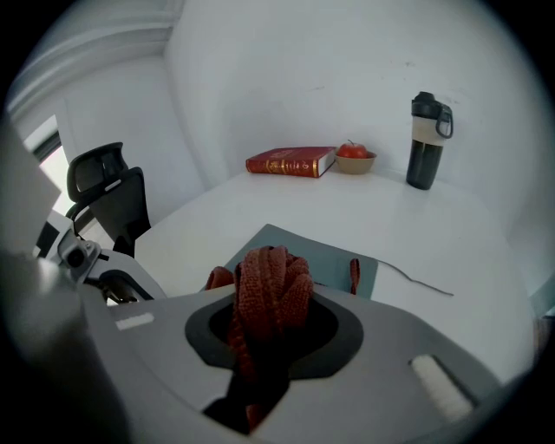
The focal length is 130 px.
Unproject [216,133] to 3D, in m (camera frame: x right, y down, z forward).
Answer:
(-0.391, -0.539, 0.703)

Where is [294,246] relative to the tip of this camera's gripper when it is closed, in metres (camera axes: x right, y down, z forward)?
(0.027, -0.019, 0.050)

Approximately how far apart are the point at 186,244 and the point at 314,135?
506 mm

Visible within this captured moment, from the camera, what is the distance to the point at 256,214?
24.9 centimetres

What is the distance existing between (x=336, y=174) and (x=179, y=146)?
1378 millimetres

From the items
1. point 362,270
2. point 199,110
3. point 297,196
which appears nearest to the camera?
point 362,270

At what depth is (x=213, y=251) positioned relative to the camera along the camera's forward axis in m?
0.189

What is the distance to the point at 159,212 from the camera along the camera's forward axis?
1010 millimetres

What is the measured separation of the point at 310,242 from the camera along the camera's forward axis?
157 mm

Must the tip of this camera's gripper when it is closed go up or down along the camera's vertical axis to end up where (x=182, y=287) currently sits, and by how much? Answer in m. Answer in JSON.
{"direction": "down", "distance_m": 0.040}

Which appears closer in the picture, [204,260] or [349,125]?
[204,260]

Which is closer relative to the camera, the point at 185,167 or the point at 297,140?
the point at 297,140

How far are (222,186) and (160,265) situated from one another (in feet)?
1.009

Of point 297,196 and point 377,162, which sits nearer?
point 297,196

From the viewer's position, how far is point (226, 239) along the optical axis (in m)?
0.206

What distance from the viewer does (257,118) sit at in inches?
19.56

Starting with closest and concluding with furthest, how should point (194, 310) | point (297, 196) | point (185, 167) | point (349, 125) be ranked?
point (194, 310)
point (297, 196)
point (349, 125)
point (185, 167)

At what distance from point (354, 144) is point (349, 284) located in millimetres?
349

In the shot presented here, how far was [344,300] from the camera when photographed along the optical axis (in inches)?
2.60

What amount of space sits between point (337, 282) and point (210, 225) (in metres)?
0.243

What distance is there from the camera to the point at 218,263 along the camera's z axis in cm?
16.6

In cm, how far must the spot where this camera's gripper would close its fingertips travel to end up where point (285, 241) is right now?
6.6

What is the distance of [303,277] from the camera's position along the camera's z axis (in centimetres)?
8.3

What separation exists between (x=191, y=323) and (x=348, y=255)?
14.8 centimetres

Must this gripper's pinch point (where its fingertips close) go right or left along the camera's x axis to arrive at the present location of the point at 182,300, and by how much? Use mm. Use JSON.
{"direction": "left", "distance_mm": 47}

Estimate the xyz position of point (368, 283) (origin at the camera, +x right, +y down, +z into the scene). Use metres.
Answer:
(0.088, 0.063, 0.105)

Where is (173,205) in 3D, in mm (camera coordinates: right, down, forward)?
(-1031, -135, 1097)
